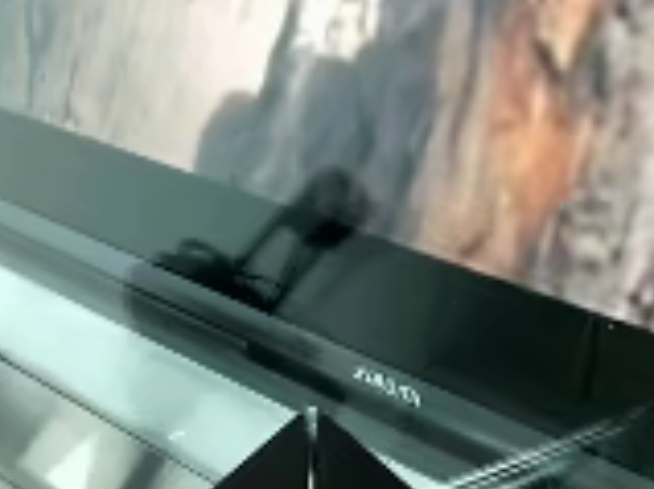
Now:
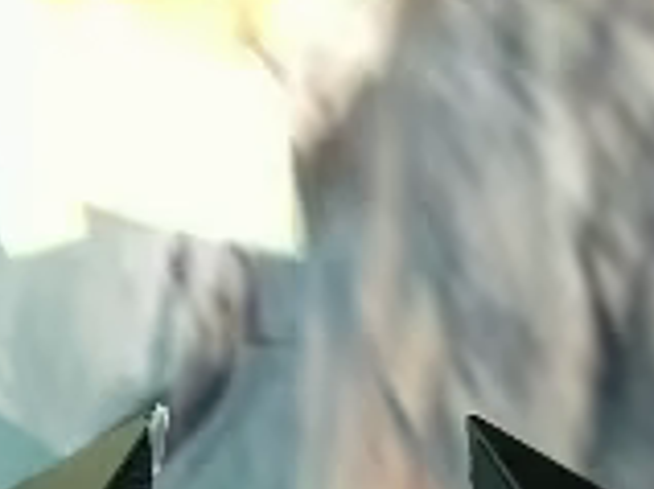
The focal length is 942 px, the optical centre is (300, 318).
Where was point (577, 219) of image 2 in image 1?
out of view
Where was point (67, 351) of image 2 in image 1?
[179, 79]
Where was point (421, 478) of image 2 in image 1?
[572, 112]
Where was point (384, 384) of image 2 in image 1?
[540, 33]
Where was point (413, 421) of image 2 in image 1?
[567, 61]
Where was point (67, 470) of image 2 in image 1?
on the gripper
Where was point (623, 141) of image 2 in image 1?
out of view
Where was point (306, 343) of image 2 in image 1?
[457, 13]
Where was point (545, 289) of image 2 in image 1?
out of view
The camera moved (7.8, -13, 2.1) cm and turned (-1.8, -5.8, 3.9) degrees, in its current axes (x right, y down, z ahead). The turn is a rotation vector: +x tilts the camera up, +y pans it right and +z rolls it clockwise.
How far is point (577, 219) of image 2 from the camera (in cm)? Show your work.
Same point in image 1: out of view, so can't triangulate
Estimated depth ~ 23.2 cm
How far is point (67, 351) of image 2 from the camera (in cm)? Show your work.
Same point in image 1: (179, 79)
Lens distortion: small
Without the rotation = (179, 79) rotated by (1.8, 5.8, -3.9) degrees = (257, 55)
Shift in y = 55 - 351 = -296 px
Pixels from centre = 55 - 318 = -263 px
Depth = (focal length * move down - pixels from centre * move ahead) / shift = (942 * (-13) - (-263) * 2.1) / (-296) = (-12246 - (-552.3)) / (-296) = -11693.7 / (-296) = 39.5 cm
